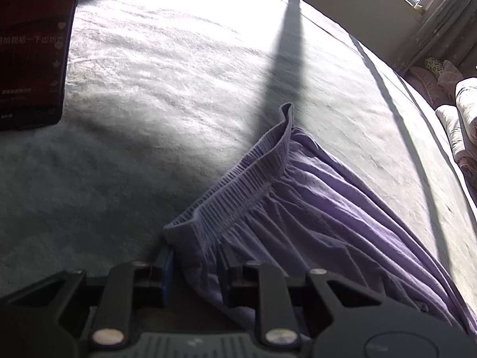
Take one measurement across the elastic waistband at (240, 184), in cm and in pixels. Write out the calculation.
True span ~ 2.9 cm
Edges: (228, 172), (256, 200)
Span in the image = sqrt((256 - 228)**2 + (200 - 172)**2) = 40 px
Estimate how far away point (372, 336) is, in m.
0.053
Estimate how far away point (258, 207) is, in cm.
21.1
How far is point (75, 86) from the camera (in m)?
0.230
